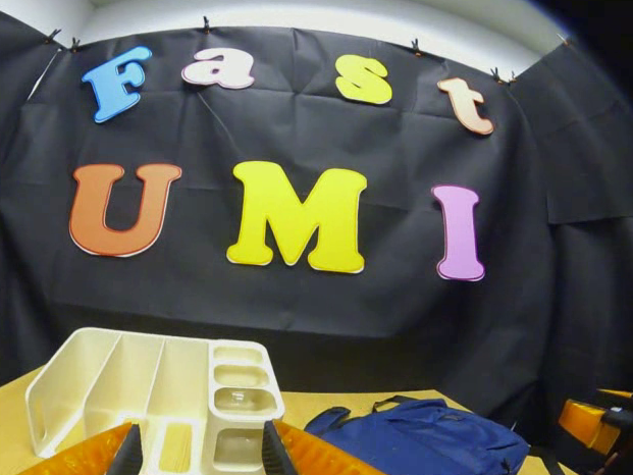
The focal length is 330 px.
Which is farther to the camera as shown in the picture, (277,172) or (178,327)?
(277,172)

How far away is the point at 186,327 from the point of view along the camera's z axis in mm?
674

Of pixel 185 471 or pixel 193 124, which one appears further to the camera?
pixel 193 124

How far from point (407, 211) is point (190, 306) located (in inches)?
24.71

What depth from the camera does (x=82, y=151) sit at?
71.1cm

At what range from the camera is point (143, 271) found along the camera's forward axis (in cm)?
68.2

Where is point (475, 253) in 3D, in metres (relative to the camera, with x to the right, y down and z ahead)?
(0.455, 0.027, 0.833)

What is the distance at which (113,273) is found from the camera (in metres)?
0.66

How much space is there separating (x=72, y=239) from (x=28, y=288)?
8.45 inches

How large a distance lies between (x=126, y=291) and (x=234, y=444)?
0.53 metres

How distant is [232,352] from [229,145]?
59.6 cm

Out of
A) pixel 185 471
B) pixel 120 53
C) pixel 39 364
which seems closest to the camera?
pixel 185 471

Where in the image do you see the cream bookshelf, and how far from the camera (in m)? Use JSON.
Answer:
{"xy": [162, 404], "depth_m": 0.442}

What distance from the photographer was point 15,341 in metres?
0.55

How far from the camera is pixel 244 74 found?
2.834 feet

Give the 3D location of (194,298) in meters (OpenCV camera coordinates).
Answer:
(-0.282, 0.159, 0.697)

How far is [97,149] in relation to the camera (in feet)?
2.38

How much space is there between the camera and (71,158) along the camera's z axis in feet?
2.29
